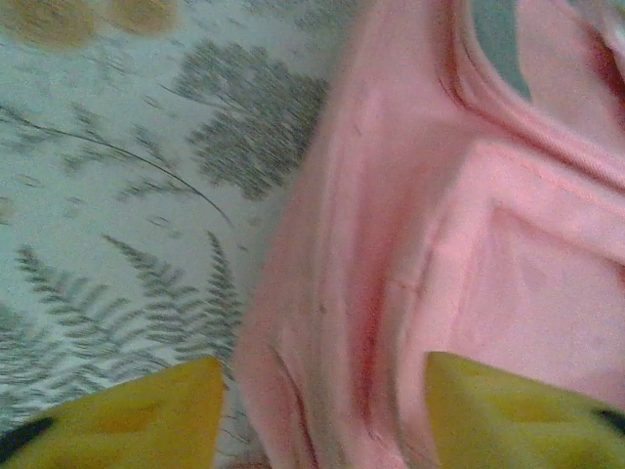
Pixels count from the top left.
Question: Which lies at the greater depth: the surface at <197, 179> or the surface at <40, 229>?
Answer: the surface at <197, 179>

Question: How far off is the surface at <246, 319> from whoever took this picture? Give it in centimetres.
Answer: 17.1 cm

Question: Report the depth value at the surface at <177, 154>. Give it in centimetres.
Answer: 18.0 cm

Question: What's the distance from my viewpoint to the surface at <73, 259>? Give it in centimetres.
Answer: 15.4 cm

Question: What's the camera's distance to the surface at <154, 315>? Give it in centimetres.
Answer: 16.0 cm

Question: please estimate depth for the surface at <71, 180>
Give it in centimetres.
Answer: 16.1 cm

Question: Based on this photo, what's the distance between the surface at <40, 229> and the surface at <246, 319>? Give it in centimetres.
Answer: 9.2 cm

